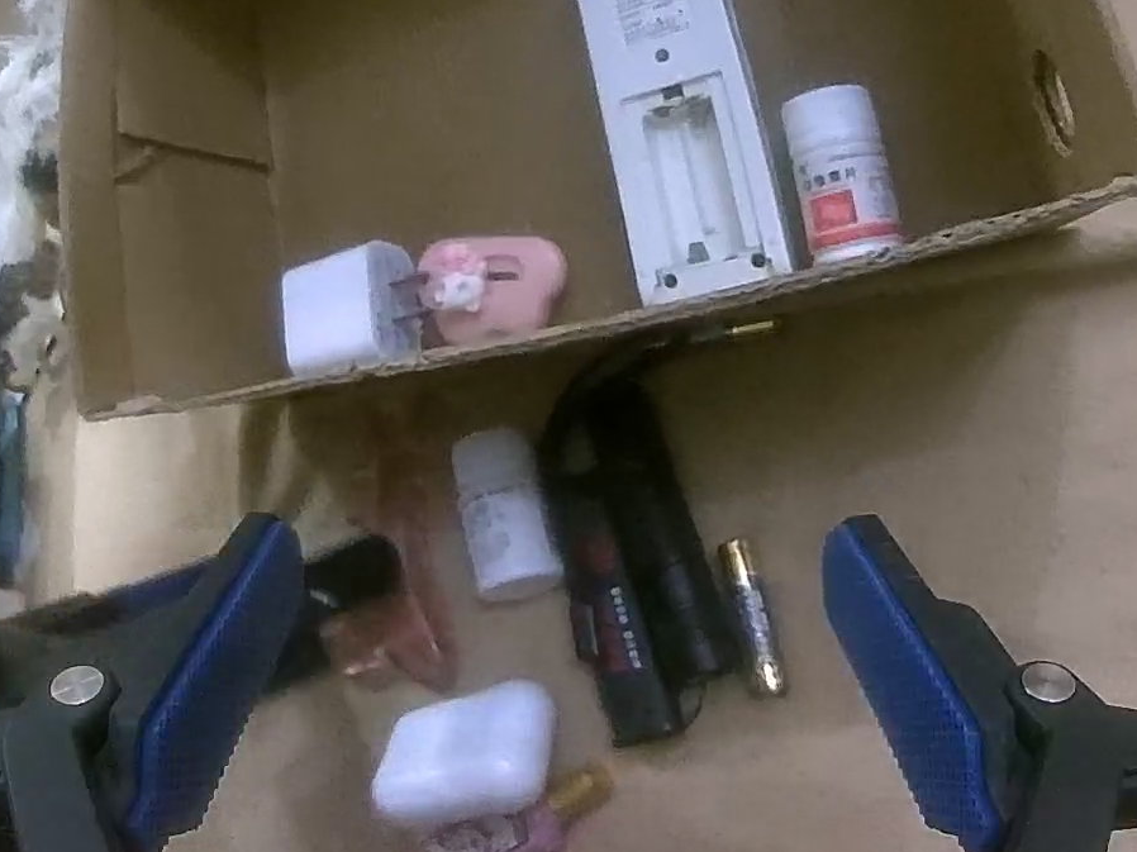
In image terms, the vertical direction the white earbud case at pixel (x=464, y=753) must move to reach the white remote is up.
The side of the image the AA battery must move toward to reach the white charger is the left.
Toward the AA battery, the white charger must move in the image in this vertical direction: down.
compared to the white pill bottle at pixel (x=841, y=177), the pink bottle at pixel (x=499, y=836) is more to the left in this shot.
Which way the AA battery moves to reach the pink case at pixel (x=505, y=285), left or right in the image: left.
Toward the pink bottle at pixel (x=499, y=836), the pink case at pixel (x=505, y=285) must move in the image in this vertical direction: down.
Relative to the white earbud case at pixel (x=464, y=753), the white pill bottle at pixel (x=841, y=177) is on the right in the image.
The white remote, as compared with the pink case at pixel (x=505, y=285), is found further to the right in the image.
